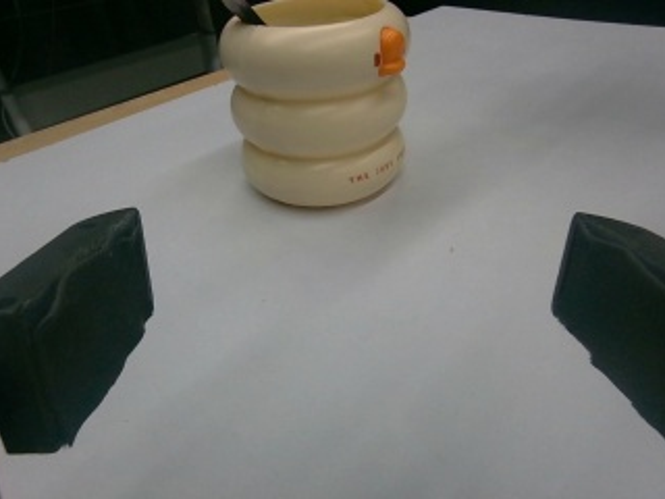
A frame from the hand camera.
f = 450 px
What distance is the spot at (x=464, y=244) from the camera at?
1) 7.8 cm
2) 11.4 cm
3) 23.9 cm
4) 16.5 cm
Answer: 3)
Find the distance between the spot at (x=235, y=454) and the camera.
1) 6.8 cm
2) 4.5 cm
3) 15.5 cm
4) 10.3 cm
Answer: 3)
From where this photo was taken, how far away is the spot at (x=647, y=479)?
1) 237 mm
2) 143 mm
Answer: 2)
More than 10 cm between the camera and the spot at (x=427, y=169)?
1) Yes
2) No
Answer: 1)
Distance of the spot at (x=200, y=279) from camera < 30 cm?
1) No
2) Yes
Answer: 2)
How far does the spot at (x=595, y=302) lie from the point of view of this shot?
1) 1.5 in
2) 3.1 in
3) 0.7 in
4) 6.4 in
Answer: 2)
